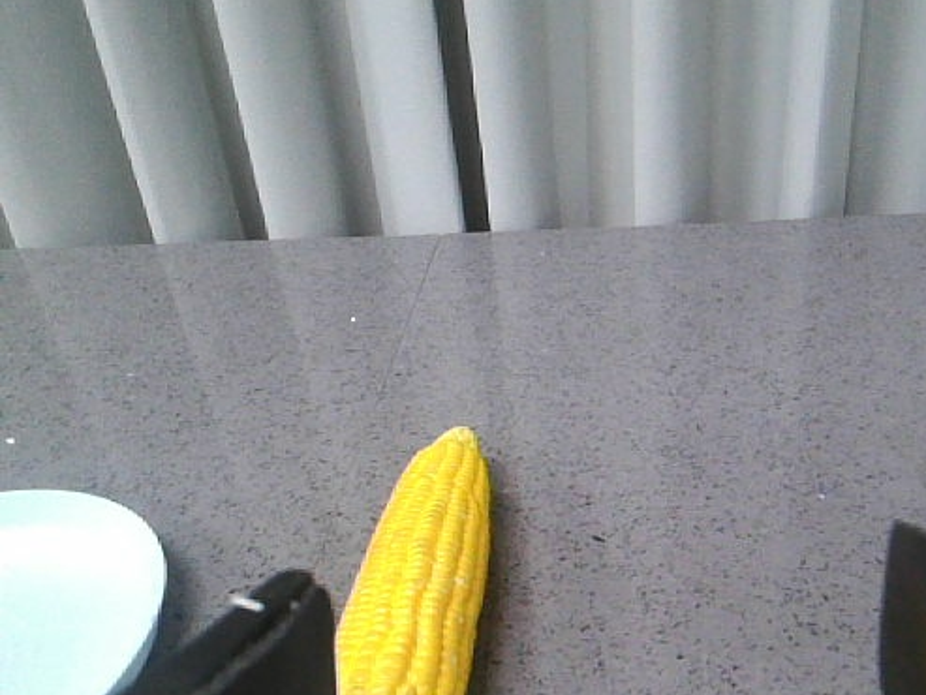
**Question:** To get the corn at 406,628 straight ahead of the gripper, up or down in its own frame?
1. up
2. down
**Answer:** 2. down

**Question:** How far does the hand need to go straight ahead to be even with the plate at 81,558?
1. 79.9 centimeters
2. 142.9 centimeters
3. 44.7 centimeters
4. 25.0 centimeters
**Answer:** 4. 25.0 centimeters

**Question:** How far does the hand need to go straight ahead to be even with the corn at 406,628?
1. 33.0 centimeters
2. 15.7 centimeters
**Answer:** 2. 15.7 centimeters

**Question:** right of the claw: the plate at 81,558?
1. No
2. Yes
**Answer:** 1. No

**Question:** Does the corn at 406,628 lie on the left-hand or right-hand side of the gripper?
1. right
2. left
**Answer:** 2. left

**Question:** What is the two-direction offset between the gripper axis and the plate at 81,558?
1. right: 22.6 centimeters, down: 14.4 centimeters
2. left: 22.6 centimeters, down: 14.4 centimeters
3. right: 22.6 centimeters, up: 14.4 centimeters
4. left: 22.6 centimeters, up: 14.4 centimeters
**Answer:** 2. left: 22.6 centimeters, down: 14.4 centimeters

